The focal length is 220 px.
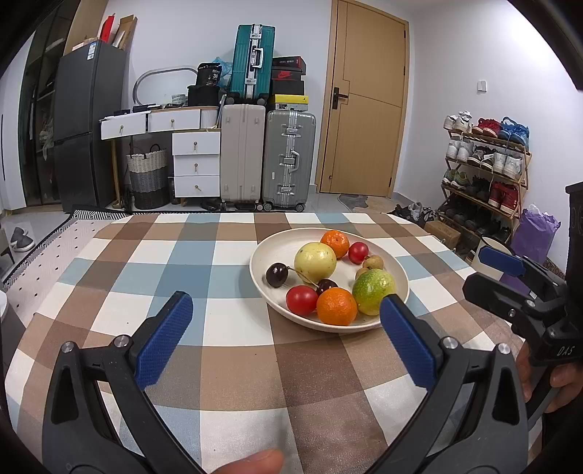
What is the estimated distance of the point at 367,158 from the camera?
7.439ft

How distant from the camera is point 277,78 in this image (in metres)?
1.454

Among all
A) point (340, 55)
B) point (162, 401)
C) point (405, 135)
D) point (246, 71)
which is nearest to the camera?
point (162, 401)

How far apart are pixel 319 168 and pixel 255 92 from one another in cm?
107.1

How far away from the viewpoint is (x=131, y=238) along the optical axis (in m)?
0.357

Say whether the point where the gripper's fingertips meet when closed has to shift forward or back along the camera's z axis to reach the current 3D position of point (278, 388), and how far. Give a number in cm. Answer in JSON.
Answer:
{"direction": "forward", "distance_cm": 3.4}

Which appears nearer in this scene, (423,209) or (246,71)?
(246,71)

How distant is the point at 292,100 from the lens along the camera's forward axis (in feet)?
4.999

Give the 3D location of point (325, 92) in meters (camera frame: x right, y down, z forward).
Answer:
(0.389, -1.345, 1.900)

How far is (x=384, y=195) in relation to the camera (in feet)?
8.140

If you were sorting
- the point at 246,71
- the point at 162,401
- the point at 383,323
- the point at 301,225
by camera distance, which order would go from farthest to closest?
the point at 246,71
the point at 301,225
the point at 162,401
the point at 383,323

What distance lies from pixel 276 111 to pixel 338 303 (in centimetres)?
159.8

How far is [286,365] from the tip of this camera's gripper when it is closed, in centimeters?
11.4

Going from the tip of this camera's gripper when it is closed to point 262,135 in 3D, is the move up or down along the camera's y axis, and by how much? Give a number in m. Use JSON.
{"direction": "up", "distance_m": 0.729}

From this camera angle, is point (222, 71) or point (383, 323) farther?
point (222, 71)

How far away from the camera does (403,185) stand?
2380 millimetres

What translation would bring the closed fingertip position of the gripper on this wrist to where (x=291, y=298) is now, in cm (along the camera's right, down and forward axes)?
(0.6, 4.2, 10.9)

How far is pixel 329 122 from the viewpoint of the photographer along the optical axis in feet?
6.716

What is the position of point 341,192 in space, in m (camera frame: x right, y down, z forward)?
(0.616, -0.406, 2.404)

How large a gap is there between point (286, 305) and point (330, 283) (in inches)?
2.33

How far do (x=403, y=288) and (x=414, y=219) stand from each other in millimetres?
1892

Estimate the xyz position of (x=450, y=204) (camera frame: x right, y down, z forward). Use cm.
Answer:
(142.2, -21.4, 155.2)

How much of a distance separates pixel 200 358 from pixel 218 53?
2332 mm

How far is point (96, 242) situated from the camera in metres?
0.321

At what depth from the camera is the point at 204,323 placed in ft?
0.735

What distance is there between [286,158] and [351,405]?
1.664 metres

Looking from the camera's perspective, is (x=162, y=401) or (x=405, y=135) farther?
(x=405, y=135)
